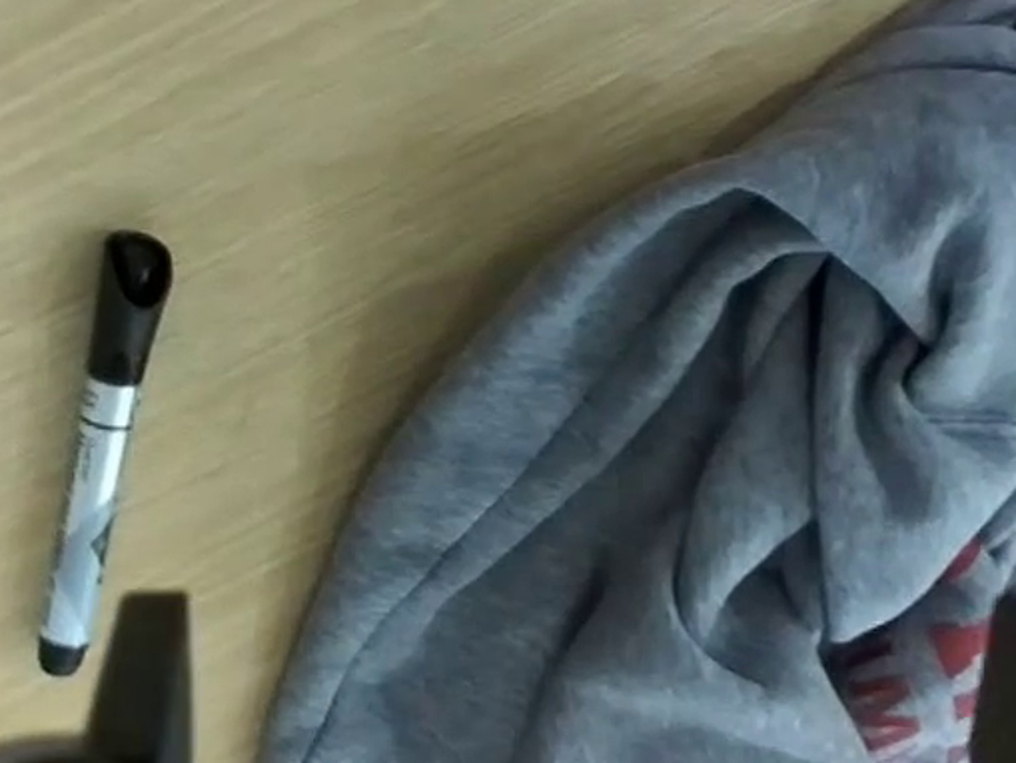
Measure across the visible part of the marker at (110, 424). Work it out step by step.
Actual size ≈ 13.7 cm
Endpoints: (69, 673), (143, 233)
Size in pixels = √((143 - 69)² + (673 - 233)²) = 446 px
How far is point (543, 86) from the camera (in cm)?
42.0
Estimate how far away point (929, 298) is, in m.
0.38
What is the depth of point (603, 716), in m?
0.46
